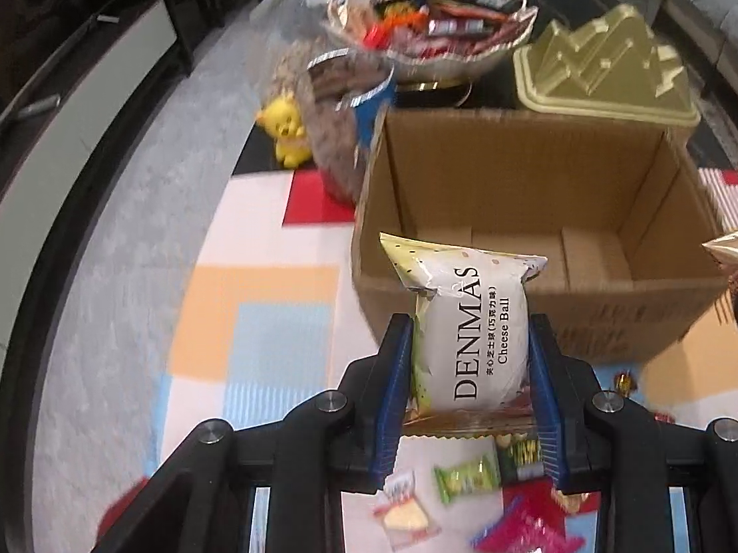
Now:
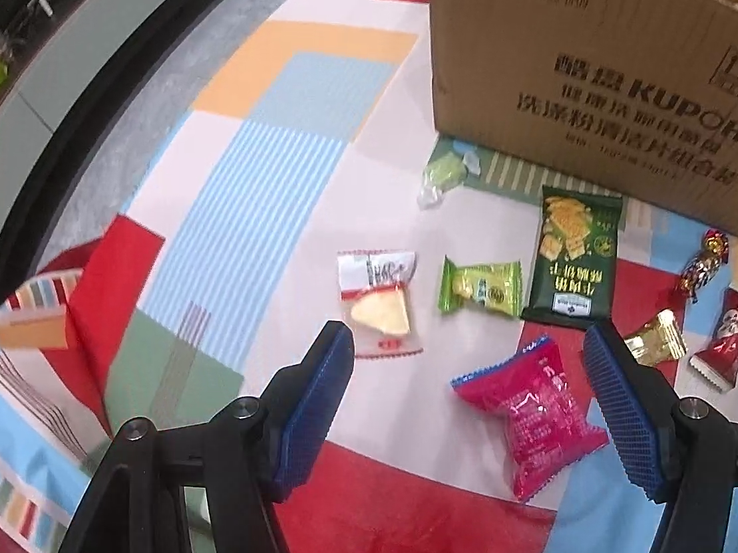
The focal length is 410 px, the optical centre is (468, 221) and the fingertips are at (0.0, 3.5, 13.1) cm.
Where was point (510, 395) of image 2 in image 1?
[510, 543]
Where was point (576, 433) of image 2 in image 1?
[560, 548]
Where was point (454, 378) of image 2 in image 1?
[469, 539]
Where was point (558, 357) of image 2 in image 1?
[533, 506]
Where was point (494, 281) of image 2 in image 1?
[473, 473]
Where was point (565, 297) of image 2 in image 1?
[524, 468]
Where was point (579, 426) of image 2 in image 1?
[561, 543]
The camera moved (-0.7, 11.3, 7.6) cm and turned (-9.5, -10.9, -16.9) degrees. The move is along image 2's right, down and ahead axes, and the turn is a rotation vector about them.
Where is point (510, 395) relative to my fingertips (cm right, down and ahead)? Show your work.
Same point in image 1: (510, 543)
Lens distortion: too large to triangulate
Depth ~ 17.8 cm
Right of the camera ~ 2.0 cm
Down from the camera ~ 8.1 cm
From the fingertips = (right, down, depth) - fingertips = (2.0, 8.1, 17.8) - (0.0, 3.5, 13.1) = (2.0, 4.6, 4.7) cm
Would the fingertips close on that exact spot? no
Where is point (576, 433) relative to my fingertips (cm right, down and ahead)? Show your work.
Same point in image 1: (560, 548)
Lens distortion: too large to triangulate
Depth ~ 16.8 cm
Right of the camera ~ 5.0 cm
Down from the camera ~ 9.9 cm
From the fingertips = (right, down, depth) - fingertips = (5.0, 9.9, 16.8) - (0.0, 3.5, 13.1) = (5.0, 6.4, 3.7) cm
Would the fingertips close on that exact spot? no
